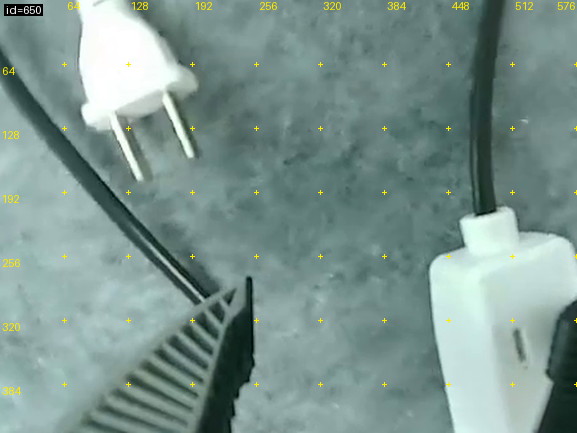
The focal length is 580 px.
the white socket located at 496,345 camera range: 10.5 cm
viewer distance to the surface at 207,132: 12.1 cm
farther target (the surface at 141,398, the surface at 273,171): the surface at 273,171
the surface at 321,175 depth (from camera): 12.2 cm
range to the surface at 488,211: 10.8 cm
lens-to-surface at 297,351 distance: 13.6 cm
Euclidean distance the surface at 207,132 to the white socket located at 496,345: 6.9 cm
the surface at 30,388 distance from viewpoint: 14.3 cm
